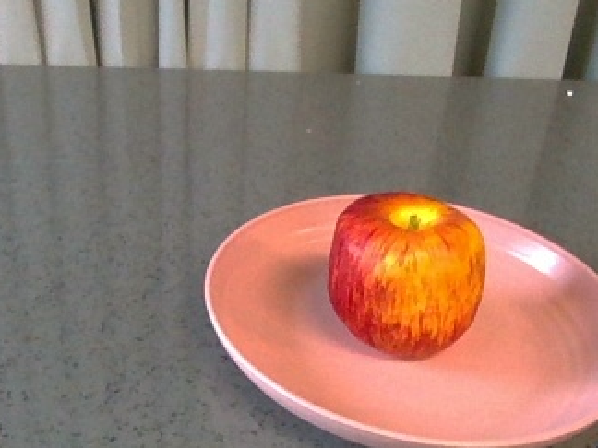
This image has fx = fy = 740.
<question>Give the horizontal offset in the image from the fingertips to the shallow pink plate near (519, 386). Answer in cm.</question>
<answer>right by 12.5 cm</answer>
<question>How far in the gripper's pointing direction does the shallow pink plate lie beyond the fingertips? Answer in cm.</question>
<answer>roughly 16.9 cm</answer>
<question>Is the apple right of the gripper or left of it?</question>
<answer>right</answer>
<question>If we only count the gripper's forward direction, how far is the apple from the fingertips? Answer in cm.</question>
<answer>roughly 18.4 cm</answer>
